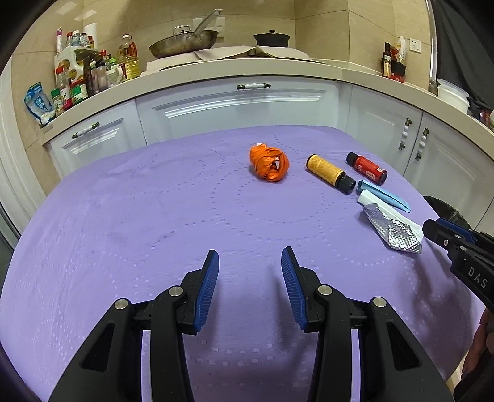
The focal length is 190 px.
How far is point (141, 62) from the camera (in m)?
0.574
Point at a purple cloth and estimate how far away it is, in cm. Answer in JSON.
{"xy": [136, 219], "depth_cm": 20.1}
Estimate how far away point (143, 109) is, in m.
0.481
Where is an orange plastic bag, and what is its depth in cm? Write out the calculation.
Location: (271, 164)
Edge pixels: (249, 155), (287, 170)
Size in pixels = √((287 − 249)² + (170 − 155)²) = 41 px
Actual size ≈ 5.3 cm
Distance = focal length × actual size / size in pixels = 190 × 5.3 / 41 = 24.6 cm
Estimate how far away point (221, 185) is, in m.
0.243
